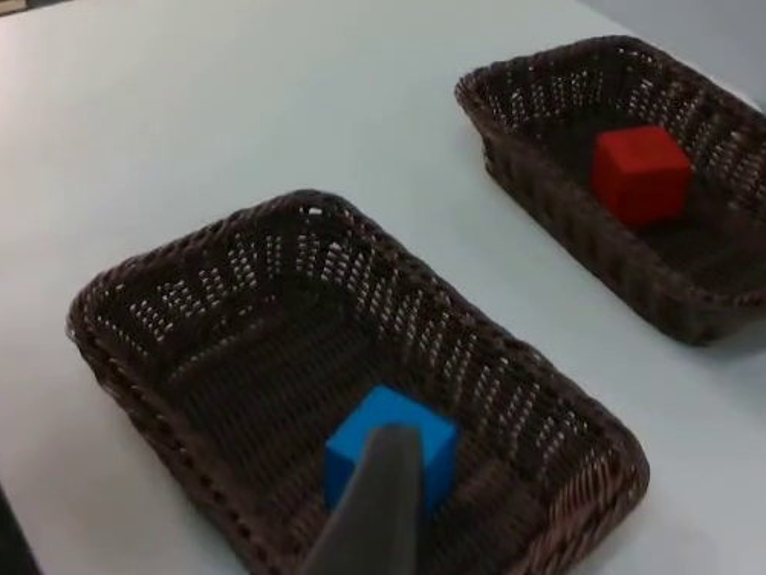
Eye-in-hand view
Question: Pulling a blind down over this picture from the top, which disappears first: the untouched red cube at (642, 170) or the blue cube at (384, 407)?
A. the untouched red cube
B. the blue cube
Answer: A.

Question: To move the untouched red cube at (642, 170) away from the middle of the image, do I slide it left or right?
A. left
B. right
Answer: B.

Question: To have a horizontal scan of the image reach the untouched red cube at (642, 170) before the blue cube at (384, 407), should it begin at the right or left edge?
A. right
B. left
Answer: A.

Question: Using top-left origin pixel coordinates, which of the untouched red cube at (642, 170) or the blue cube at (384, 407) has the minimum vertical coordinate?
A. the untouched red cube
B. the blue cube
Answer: A.

